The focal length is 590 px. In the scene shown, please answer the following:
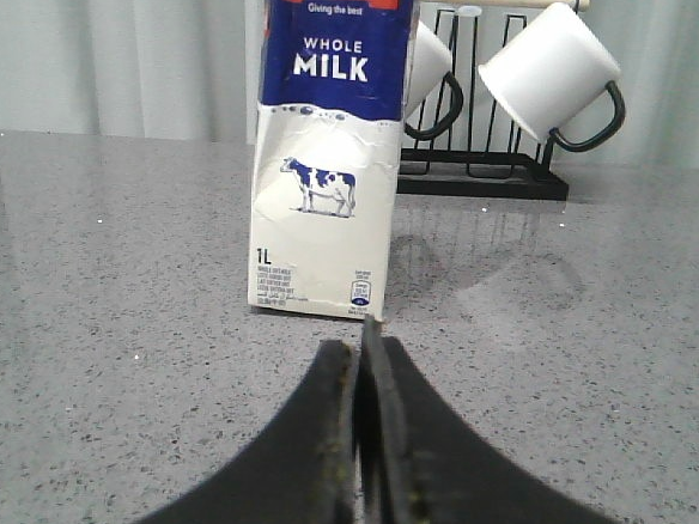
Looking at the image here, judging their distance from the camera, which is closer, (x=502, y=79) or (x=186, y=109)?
(x=502, y=79)

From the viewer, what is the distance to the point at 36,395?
0.25 m

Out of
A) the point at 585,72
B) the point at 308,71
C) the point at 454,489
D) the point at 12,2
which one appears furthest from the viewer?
the point at 12,2

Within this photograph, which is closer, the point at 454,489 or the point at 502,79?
the point at 454,489

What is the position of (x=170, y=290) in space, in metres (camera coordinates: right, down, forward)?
(-0.104, 0.016, 0.347)

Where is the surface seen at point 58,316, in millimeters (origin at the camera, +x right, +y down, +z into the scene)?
(-152, 28, 313)

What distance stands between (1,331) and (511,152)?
21.12 inches

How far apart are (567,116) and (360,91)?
1.016 ft

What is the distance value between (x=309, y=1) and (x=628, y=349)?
9.38 inches

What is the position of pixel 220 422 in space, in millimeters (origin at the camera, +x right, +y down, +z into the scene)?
(-52, 65, 243)

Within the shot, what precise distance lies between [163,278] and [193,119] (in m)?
0.39

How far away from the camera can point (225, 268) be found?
0.38 metres

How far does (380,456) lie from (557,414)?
0.642ft

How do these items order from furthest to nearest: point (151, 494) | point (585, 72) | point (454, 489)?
point (585, 72), point (151, 494), point (454, 489)

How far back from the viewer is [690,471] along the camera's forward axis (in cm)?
23.2

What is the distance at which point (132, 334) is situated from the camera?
0.30 m

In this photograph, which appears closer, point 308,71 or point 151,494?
point 151,494

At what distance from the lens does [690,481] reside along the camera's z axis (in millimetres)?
228

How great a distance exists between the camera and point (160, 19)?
2.125 ft

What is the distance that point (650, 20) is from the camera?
2.156 ft

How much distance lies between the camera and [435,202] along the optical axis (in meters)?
0.54

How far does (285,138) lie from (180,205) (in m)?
0.23

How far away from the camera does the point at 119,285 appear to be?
0.35 metres
